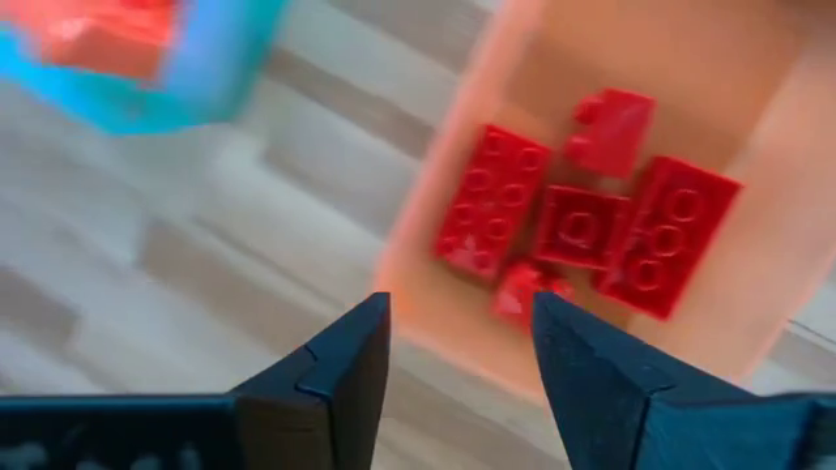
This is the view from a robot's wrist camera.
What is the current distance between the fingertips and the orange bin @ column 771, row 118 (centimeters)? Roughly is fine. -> It's 17 cm.
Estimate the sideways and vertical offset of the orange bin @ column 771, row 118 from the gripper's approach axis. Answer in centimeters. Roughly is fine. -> You'd move 14 cm right and 4 cm up.
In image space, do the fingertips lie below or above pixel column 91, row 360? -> The fingertips appear above pixel column 91, row 360 in the picture.
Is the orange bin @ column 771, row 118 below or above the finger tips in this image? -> In the image, the orange bin @ column 771, row 118 is above the finger tips.
